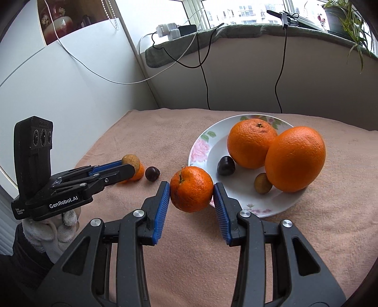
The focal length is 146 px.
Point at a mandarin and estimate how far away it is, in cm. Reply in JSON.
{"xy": [191, 189], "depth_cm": 10.9}
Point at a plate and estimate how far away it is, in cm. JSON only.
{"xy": [201, 146], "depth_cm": 22.8}
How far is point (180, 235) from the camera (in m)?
0.16
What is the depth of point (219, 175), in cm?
20.3
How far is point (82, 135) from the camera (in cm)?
36.6
